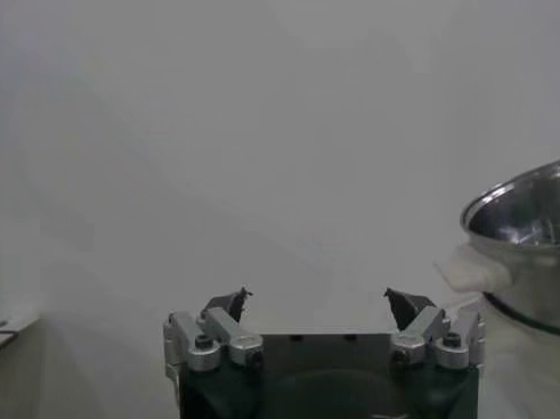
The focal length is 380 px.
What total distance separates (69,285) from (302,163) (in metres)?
0.458

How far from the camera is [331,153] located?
23.63 inches

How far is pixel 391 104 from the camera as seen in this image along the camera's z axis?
58.0cm

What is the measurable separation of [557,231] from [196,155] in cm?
50.2

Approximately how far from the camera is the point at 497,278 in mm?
313

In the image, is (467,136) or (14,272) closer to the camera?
(467,136)

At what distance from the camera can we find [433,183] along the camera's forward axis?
0.601 metres

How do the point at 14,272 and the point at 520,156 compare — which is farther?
the point at 14,272

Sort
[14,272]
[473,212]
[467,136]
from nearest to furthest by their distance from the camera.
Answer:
[473,212]
[467,136]
[14,272]

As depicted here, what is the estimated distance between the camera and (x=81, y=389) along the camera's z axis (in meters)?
0.706

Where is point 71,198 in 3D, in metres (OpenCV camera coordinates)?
(-0.347, -0.018, 0.638)

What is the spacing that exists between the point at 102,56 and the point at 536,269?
2.084ft

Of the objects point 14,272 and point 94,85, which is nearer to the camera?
point 94,85

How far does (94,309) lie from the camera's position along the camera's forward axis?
67.3cm

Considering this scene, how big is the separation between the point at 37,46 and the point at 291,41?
395 mm

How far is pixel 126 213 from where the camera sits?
63.7 cm

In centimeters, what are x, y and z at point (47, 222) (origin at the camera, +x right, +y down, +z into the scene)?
(-39.2, 2.2, 64.8)

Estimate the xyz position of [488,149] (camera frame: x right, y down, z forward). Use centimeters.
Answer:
(33.6, -9.6, 58.6)

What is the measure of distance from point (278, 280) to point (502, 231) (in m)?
0.363

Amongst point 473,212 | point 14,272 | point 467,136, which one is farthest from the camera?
point 14,272

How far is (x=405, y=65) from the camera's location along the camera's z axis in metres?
0.568

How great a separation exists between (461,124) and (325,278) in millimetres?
334

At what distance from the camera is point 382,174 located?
60.3cm
